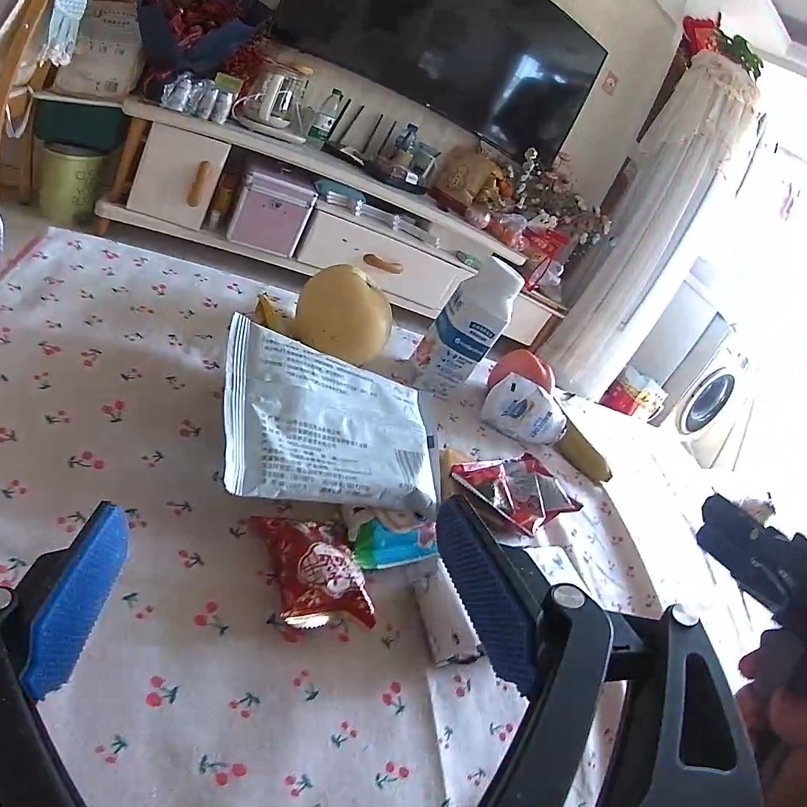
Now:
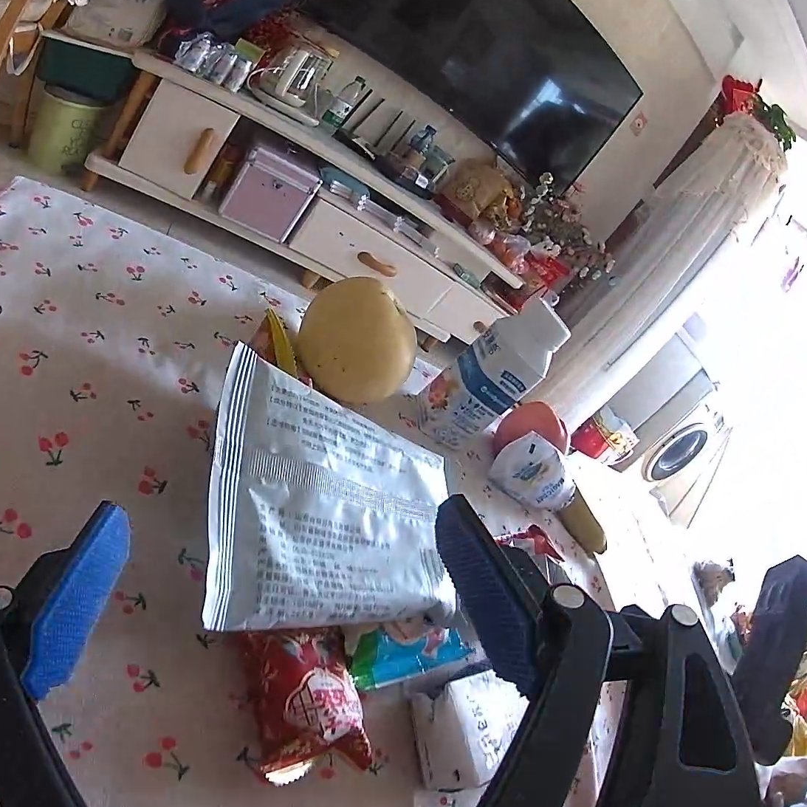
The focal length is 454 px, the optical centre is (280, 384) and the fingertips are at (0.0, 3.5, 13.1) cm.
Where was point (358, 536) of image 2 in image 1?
[339, 437]
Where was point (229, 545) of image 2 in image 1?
[241, 441]
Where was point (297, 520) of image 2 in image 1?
[288, 424]
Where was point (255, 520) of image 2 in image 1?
[257, 422]
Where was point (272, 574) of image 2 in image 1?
[273, 457]
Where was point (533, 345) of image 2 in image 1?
[492, 296]
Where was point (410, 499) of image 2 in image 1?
[382, 414]
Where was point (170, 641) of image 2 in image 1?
[210, 533]
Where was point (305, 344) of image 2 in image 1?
[300, 325]
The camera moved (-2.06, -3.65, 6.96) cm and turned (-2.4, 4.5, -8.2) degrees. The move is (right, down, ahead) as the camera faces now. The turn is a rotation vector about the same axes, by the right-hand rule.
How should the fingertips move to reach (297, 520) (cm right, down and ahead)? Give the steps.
Same point in image 1: (288, 424)
Lens distortion: small
Corrected for the turn = (288, 424) rotated by (2.4, -4.5, 8.2) degrees = (248, 403)
Shift in y = 403 - 520 = -117 px
Pixels from centre = 403 - 384 = 19 px
Depth = (focal length * move down - pixels from centre * move ahead) / shift = (454 * (-3.65) - 19 * 6.96) / (-117) = (-1657.1 - 132.24) / (-117) = -1789.34 / (-117) = 15.3 cm
Right of the camera ~ 0.6 cm
Down from the camera ~ 4.8 cm
Offset = (right, down, depth) - fingertips = (0.6, 4.8, 15.3) - (0.0, 3.5, 13.1) = (0.6, 1.3, 2.2) cm
Between the fingers? no
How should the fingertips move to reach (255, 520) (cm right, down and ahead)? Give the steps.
Same point in image 1: (257, 422)
Lens distortion: small
Corrected for the turn = (257, 422) rotated by (2.4, -4.5, 8.2) degrees = (217, 397)
Shift in y = 397 - 520 = -123 px
Pixels from centre = 397 - 384 = 13 px
Depth = (focal length * move down - pixels from centre * move ahead) / shift = (454 * (-3.65) - 13 * 6.96) / (-123) = (-1657.1 - 90.48) / (-123) = -1747.58 / (-123) = 14.2 cm
Right of the camera = (x - centre x) * depth / focal length = (255 - 280) * 14.2 / 454 = -0.8 cm
Down from the camera = (y - centre y) * depth / focal length = (520 - 384) * 14.2 / 454 = 4.3 cm
Offset = (right, down, depth) - fingertips = (-0.8, 4.3, 14.2) - (0.0, 3.5, 13.1) = (-0.8, 0.8, 1.1) cm
Between the fingers? maybe
